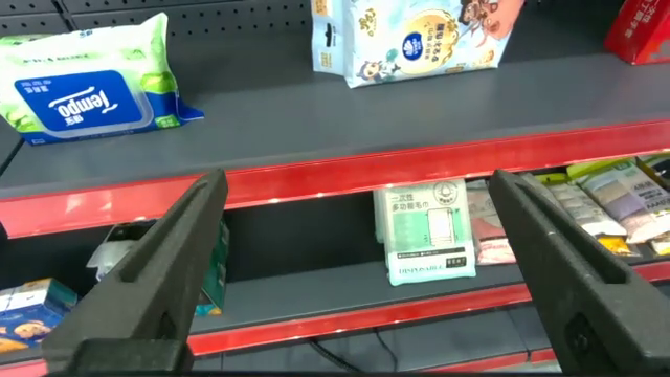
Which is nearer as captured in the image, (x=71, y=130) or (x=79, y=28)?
(x=71, y=130)

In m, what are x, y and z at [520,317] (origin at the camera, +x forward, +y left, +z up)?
(1.020, -0.559, -0.367)

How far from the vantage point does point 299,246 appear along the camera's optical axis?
78.2cm

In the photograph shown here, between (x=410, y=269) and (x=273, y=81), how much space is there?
434mm

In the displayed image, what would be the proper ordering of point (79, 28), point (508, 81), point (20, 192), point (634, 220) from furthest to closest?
point (634, 220), point (79, 28), point (508, 81), point (20, 192)

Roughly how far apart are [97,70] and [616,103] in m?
0.543

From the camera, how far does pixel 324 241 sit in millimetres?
786

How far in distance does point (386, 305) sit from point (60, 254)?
87.7 cm

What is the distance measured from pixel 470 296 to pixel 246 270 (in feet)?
1.546

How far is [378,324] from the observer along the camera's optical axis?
70.4 cm

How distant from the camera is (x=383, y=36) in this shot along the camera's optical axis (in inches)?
14.56

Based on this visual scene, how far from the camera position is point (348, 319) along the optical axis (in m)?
0.693

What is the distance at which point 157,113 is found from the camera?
0.363 metres

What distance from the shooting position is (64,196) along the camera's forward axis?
1.090 ft

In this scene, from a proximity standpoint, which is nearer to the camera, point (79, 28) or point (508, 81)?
point (508, 81)

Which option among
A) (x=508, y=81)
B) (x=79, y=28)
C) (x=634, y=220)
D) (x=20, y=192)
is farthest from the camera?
(x=634, y=220)

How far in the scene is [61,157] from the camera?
35.5 cm

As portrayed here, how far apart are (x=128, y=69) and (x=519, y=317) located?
1.136 meters

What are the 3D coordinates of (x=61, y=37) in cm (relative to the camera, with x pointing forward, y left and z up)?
(30.3, 24.5, 14.2)

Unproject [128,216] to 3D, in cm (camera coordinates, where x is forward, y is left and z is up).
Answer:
(34.8, 21.2, -2.1)

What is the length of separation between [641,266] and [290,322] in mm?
734

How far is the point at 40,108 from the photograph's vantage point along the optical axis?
340mm

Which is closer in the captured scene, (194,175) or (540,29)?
(194,175)
